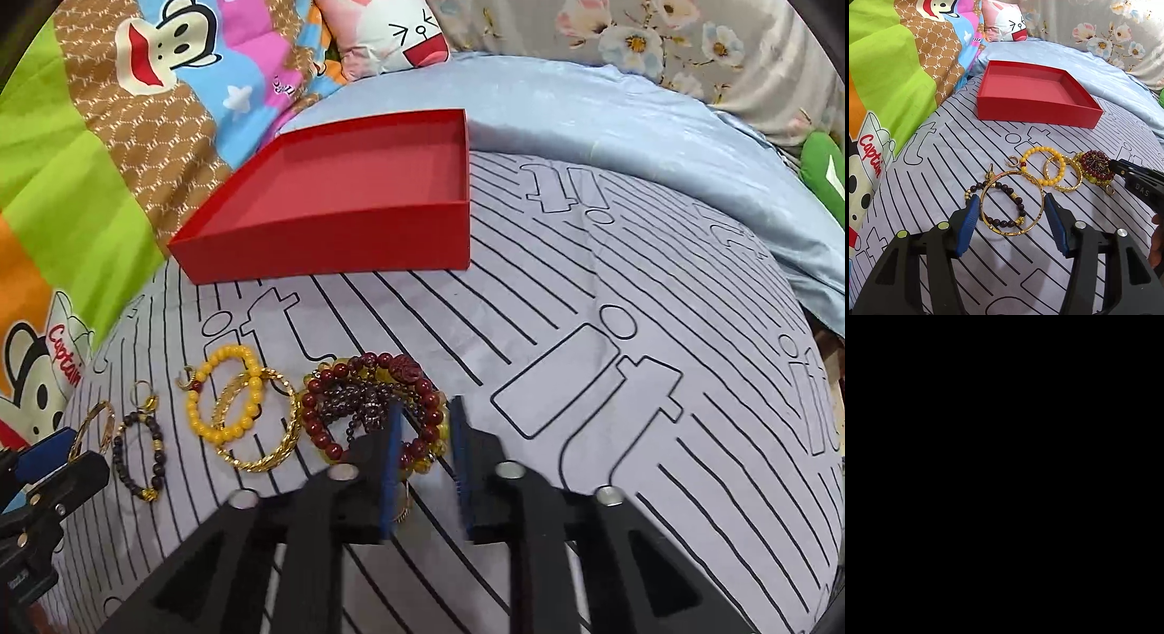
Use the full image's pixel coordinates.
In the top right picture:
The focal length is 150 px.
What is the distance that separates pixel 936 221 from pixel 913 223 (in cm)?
3.1

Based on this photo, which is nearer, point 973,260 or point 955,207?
point 973,260

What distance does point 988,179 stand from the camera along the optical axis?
0.611 feet

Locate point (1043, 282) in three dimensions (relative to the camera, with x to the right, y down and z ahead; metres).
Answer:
(0.038, 0.132, 0.113)

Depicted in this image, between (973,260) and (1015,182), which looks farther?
(1015,182)

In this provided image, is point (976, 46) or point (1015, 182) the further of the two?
point (976, 46)

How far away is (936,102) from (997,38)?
716mm

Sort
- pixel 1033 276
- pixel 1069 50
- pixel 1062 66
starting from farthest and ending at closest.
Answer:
1. pixel 1069 50
2. pixel 1062 66
3. pixel 1033 276

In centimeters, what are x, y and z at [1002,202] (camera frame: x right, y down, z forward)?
(-0.4, 5.3, 17.1)

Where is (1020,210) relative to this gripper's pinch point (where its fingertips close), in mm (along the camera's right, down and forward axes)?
(13, 26, 33)

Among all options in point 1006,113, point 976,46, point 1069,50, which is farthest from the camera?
point 1069,50

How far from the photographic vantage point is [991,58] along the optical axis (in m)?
0.42

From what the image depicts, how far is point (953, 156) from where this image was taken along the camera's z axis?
0.669ft

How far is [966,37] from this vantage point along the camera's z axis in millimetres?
318

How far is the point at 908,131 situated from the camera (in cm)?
22.2

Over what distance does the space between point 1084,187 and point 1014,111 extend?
0.17m

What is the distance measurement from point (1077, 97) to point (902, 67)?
15.91 inches

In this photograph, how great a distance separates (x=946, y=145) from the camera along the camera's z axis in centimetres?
21.5

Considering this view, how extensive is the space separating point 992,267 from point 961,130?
8.04 inches

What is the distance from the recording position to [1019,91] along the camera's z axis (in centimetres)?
34.5

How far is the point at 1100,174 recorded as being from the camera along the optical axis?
19.3cm

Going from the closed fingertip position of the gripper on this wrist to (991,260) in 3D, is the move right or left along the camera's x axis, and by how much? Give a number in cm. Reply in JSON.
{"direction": "left", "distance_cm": 2.0}

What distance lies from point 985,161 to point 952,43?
320 mm

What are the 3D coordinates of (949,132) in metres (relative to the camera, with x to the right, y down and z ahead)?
(-0.094, -0.042, 0.233)

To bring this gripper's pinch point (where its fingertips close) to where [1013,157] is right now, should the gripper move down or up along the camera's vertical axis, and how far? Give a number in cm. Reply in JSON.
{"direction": "up", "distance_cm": 3.6}

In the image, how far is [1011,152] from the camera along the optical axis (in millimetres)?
219

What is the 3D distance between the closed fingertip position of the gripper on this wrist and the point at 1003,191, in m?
0.05
